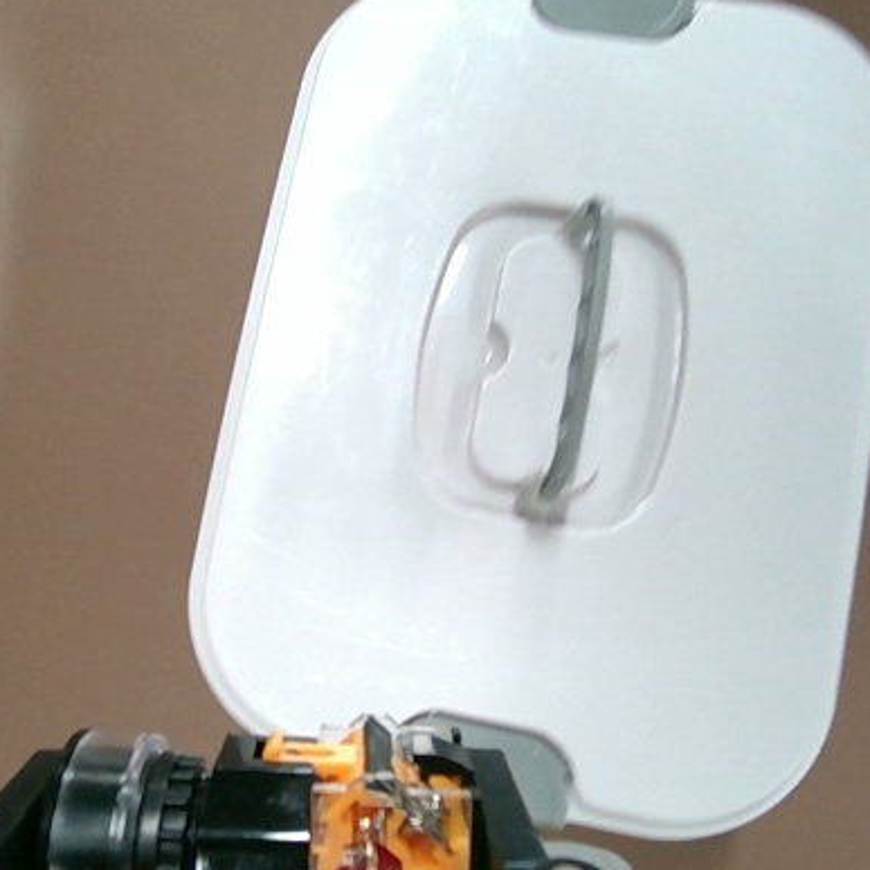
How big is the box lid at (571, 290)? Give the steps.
Actual size: about 27.2 cm
Edges: (500, 722), (614, 37)
Size in pixels = sqrt((614 - 500)^2 + (722 - 37)^2) = 694 px
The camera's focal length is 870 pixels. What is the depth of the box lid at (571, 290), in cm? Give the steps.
Distance from the camera = focal length * actual size / size in pixels = 870 * 27.2 / 694 = 34.1 cm
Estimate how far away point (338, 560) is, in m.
0.33
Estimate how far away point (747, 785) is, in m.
0.30
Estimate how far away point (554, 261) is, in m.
0.34
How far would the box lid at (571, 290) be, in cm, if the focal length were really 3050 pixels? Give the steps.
Distance from the camera = focal length * actual size / size in pixels = 3050 * 27.2 / 694 = 119.5 cm
